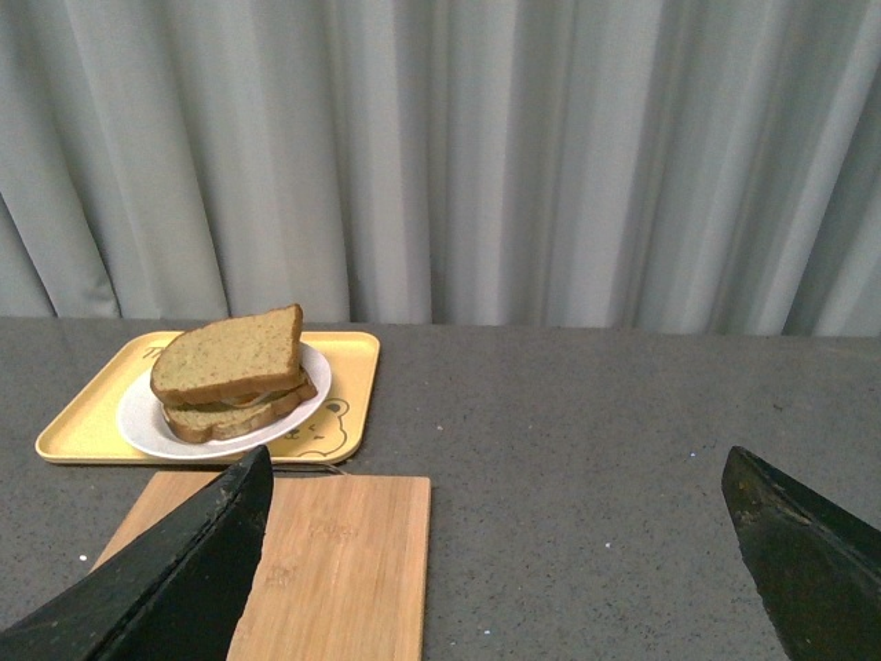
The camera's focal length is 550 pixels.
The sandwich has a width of 134 mm.
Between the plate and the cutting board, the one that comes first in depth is the cutting board.
